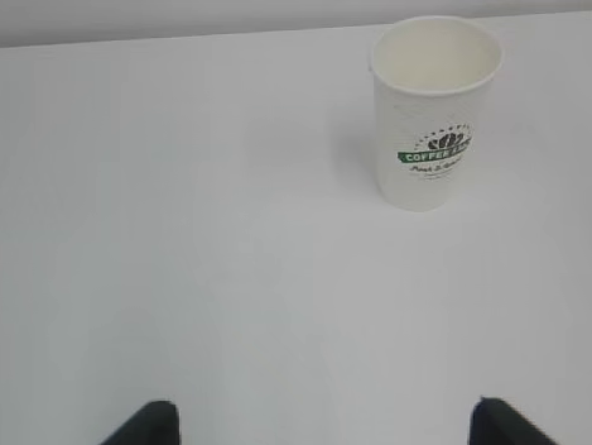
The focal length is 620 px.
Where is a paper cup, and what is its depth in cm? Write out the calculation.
Location: (434, 63)
Edges: (375, 92), (474, 128)
Size in pixels = sqrt((474 - 375)**2 + (128 - 92)**2) = 105 px
Actual size ~ 7.2 cm
Distance from the camera = focal length * actual size / size in pixels = 620 * 7.2 / 105 = 42.5 cm
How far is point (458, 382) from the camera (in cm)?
38.8
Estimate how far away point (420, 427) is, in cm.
37.1
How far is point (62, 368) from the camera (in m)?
0.40
